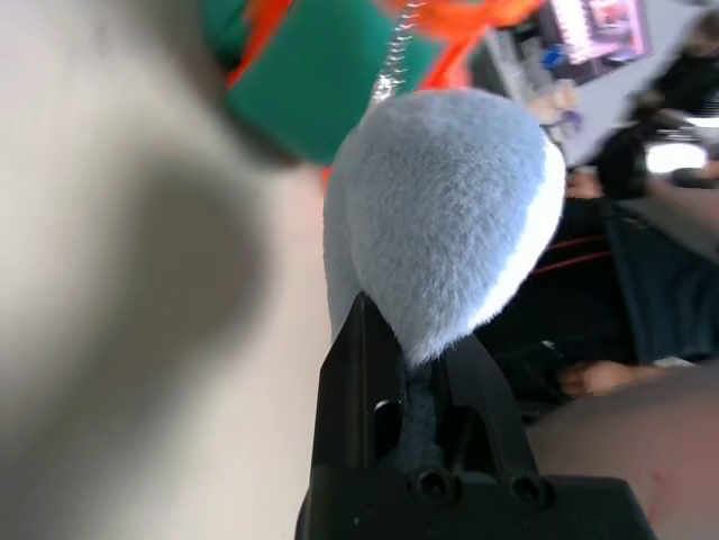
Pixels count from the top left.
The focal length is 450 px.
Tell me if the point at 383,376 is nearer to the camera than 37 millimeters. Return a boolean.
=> False
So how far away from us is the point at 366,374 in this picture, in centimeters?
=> 8.4 centimeters.
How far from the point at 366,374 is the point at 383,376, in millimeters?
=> 3 millimeters.
